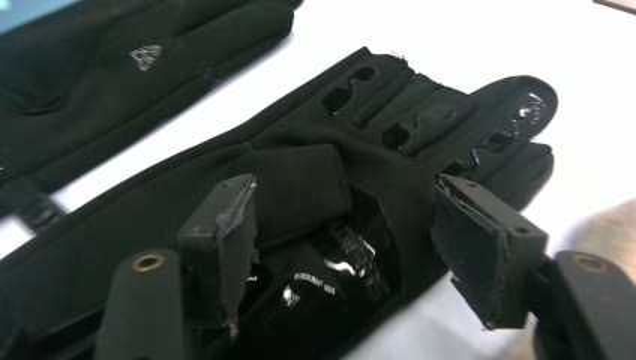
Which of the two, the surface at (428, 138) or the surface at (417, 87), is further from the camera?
Of the pair the surface at (428, 138) and the surface at (417, 87), the one farther out is the surface at (417, 87).
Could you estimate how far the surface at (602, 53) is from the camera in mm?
The depth of the surface at (602, 53) is 168 mm.
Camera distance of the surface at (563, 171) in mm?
In camera coordinates, the surface at (563, 171) has a depth of 136 mm.
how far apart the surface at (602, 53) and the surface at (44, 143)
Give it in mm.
The 3D distance between the surface at (602, 53) and the surface at (44, 143) comes to 273 mm.
